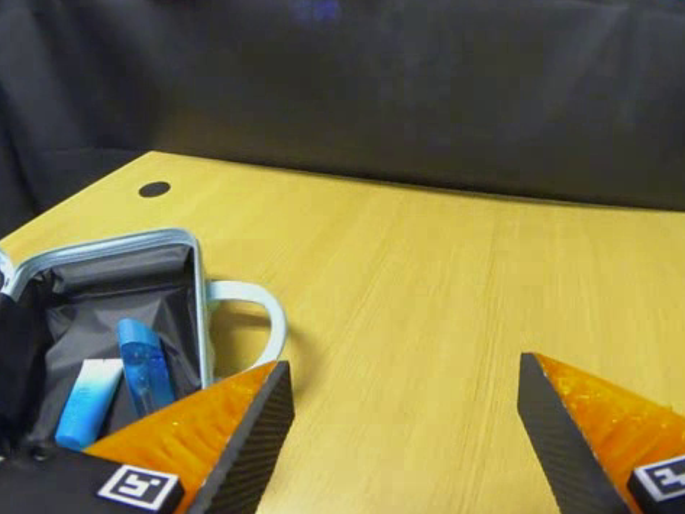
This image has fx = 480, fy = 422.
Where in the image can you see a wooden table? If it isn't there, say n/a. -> <464, 290>
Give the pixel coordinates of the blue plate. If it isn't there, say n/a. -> n/a
